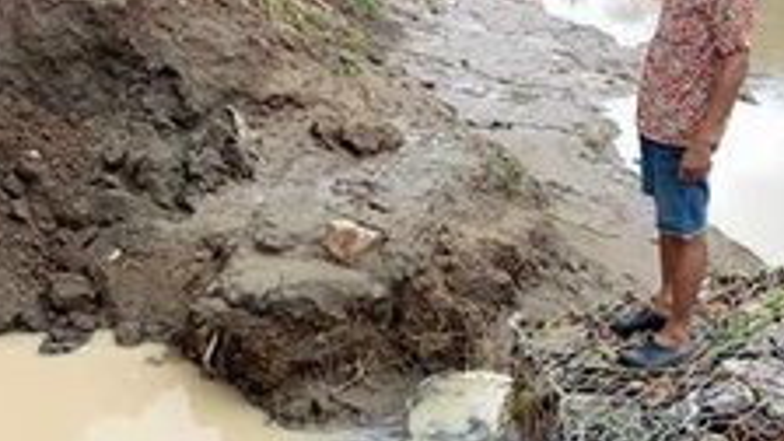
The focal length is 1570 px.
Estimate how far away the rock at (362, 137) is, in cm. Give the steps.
Endpoints: (311, 134), (404, 137)
Real size: about 35.3 cm
Size in pixels = sqrt((404 - 311)^2 + (137 - 134)^2) = 93 px
Depth = focal length * real size / size in pixels = 1570 * 35.3 / 93 = 595.9 cm
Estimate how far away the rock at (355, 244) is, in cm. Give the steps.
Endpoints: (319, 239), (383, 239)
Real size: about 20.7 cm
Size in pixels = 383 - 319 = 64 px
Depth = focal length * real size / size in pixels = 1570 * 20.7 / 64 = 507.8 cm
